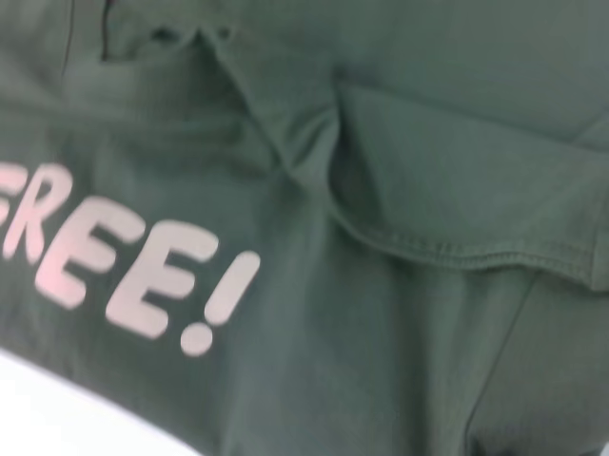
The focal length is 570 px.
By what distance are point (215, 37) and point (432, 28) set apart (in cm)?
10.8

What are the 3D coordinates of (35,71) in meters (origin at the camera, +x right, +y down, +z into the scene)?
(-0.151, -0.087, 0.322)

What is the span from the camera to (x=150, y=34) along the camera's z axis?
0.31 metres

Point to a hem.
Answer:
[456,252]

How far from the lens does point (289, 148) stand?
0.27 metres

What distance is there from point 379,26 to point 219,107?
8.6 centimetres

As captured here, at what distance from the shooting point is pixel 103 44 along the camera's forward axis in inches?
12.41

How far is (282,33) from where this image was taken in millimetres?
287

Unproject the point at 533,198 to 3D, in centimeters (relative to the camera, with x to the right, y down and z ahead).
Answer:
(9.0, -1.2, 23.3)

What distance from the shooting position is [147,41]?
1.008ft

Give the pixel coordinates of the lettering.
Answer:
(132,272)

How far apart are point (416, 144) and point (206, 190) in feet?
0.32

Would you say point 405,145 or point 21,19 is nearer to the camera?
point 405,145

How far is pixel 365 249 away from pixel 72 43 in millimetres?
205

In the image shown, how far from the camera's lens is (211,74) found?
291mm

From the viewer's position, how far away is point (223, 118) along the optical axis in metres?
0.28

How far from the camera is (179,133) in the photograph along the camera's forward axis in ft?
0.93

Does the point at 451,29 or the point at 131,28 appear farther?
the point at 131,28

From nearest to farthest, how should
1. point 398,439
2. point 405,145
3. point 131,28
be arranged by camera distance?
point 398,439 → point 405,145 → point 131,28
